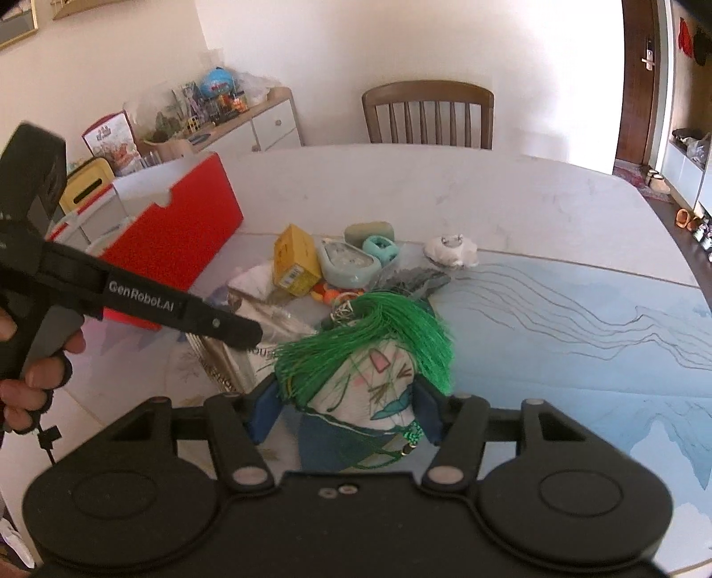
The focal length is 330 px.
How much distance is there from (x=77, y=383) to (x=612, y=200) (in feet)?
2.453

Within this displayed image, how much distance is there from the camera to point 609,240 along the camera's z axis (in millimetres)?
298

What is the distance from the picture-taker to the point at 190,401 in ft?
0.819

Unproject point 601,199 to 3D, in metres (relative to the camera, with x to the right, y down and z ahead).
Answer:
(0.362, -0.147, 0.356)

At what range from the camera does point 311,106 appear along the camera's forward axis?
1.179 metres

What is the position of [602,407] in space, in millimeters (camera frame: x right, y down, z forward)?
(186, 77, 181)

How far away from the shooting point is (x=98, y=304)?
0.377 ft

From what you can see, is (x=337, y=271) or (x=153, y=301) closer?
(x=153, y=301)

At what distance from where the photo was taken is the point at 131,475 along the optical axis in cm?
4.8

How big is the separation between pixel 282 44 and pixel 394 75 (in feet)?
1.540

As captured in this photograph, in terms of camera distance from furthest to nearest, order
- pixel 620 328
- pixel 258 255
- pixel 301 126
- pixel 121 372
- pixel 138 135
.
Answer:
pixel 301 126 > pixel 138 135 > pixel 258 255 > pixel 121 372 > pixel 620 328

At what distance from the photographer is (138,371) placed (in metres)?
0.284

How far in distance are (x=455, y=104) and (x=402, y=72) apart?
230mm

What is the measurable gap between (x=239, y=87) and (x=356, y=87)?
46.8 cm

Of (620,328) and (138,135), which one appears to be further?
(138,135)

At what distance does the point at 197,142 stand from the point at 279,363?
0.940m

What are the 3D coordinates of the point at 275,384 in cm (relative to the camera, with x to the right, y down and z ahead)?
(-2.8, 3.1, 12.2)

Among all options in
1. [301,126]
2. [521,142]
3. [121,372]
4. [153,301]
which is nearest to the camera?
[153,301]

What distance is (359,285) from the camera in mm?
282

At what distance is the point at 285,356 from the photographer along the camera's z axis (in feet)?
0.459

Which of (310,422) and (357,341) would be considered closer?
(357,341)

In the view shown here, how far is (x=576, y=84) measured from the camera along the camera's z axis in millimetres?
761

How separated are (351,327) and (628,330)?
257 mm
